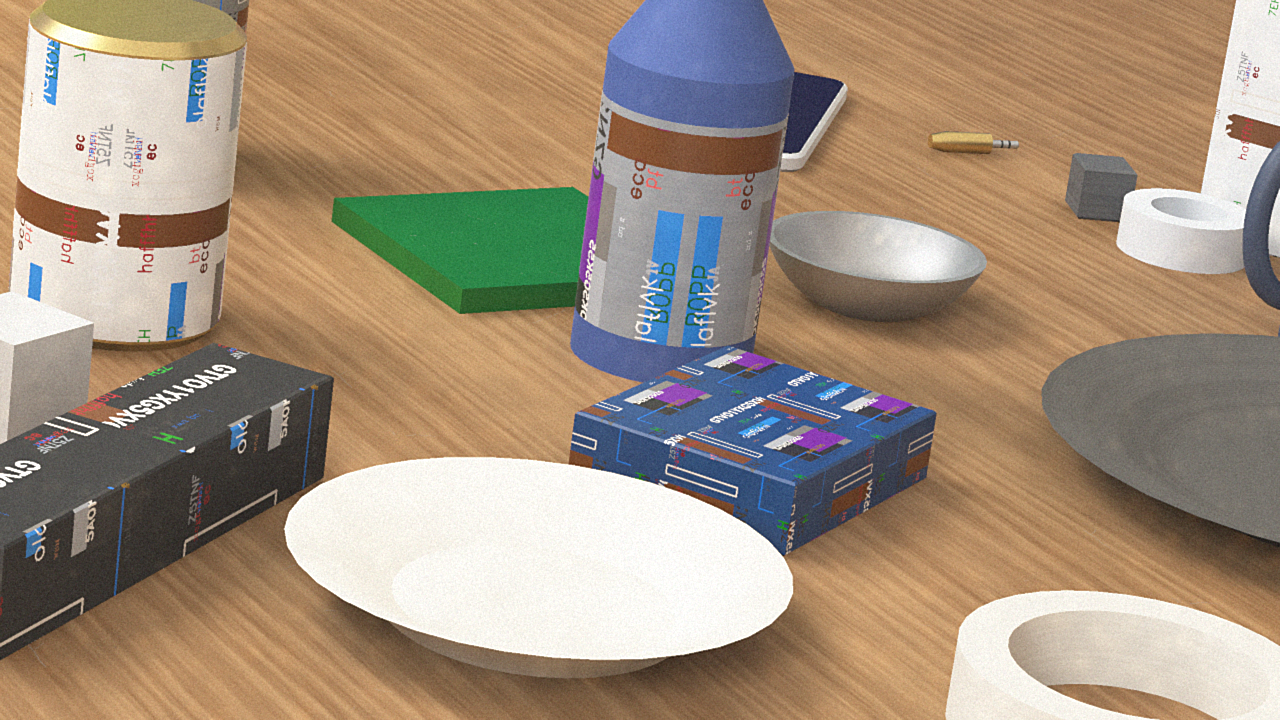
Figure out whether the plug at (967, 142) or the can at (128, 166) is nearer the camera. The can
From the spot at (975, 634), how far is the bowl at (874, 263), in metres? 0.40 m
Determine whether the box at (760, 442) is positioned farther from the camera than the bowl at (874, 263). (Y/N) N
